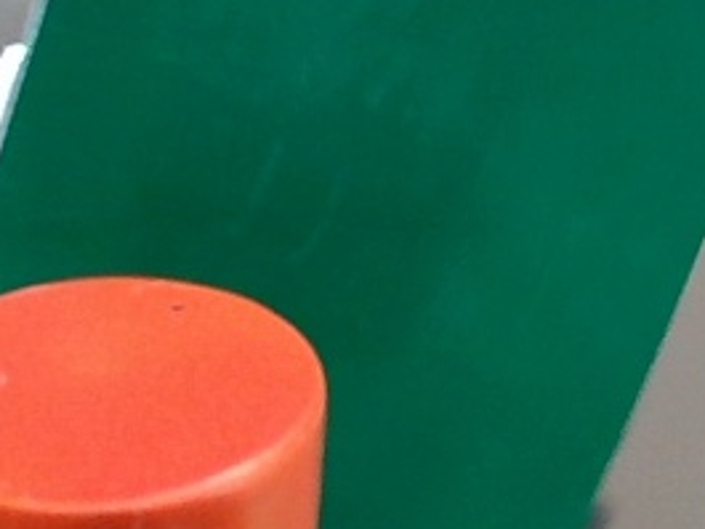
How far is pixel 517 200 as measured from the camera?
0.22 m

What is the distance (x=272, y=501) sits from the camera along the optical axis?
10.0 cm

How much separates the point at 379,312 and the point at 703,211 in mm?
72

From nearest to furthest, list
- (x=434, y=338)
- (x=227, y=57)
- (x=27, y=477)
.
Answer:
1. (x=27, y=477)
2. (x=227, y=57)
3. (x=434, y=338)

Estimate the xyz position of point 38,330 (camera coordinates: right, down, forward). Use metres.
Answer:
(-0.036, 0.008, 0.114)

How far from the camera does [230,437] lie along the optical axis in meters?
0.10

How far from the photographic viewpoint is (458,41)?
0.693 ft

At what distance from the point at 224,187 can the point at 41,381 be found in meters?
0.10

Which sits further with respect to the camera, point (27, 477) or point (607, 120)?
point (607, 120)

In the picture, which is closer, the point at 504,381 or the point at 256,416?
the point at 256,416

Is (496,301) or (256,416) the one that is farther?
(496,301)

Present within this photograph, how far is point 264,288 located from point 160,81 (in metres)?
0.05

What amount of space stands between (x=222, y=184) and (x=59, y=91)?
0.119 ft

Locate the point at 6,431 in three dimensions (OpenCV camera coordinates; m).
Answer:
(-0.034, 0.016, 0.097)

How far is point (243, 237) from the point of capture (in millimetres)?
208

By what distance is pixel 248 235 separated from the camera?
0.21 m

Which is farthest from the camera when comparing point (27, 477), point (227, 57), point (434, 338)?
point (434, 338)

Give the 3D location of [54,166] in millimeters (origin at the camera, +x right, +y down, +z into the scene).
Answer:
(-58, -19, 196)

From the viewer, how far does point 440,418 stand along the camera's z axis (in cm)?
22.5

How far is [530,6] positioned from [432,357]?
7.3 centimetres

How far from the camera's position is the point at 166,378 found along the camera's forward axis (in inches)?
4.27

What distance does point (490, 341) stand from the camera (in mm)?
224

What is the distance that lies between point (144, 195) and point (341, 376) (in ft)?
0.18
